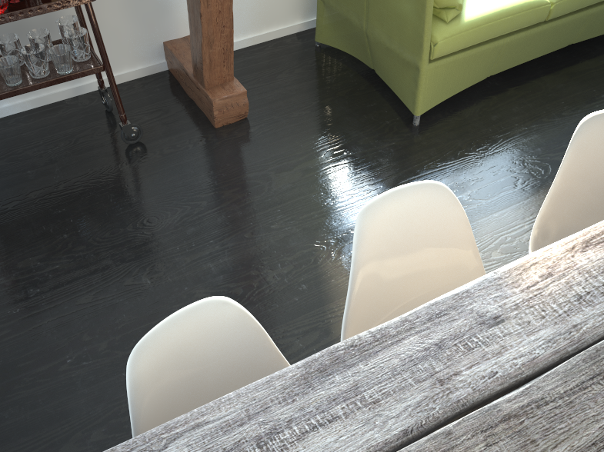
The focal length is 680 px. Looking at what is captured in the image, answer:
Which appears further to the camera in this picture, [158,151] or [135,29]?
[135,29]

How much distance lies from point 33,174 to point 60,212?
12.0 inches

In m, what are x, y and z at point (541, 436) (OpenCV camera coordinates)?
(0.39, 0.34, 1.14)

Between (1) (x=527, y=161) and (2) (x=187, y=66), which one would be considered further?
(2) (x=187, y=66)

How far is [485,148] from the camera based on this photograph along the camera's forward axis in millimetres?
2982

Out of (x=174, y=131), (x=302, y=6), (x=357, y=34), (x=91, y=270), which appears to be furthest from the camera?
(x=302, y=6)

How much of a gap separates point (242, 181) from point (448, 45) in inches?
41.2

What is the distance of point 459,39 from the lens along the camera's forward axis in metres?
2.92

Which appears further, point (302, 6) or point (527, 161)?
point (302, 6)

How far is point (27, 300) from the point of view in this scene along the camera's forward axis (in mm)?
2384

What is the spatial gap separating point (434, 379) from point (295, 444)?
0.90 ft

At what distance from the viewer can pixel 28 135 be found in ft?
10.2

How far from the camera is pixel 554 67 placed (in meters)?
3.46

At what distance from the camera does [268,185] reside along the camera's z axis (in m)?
2.82

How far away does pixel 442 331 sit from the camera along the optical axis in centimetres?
129

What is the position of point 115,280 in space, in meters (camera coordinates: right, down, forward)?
(-0.68, 0.20, 2.45)

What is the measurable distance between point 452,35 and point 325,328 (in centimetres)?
142

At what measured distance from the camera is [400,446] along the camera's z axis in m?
1.14

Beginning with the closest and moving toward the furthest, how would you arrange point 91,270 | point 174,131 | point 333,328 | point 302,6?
point 333,328 < point 91,270 < point 174,131 < point 302,6

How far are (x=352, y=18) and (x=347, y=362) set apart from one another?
2.38 metres

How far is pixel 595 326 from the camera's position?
130cm

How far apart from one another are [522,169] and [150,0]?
1.89 meters

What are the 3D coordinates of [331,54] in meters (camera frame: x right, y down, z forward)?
(0.15, -0.90, 3.59)
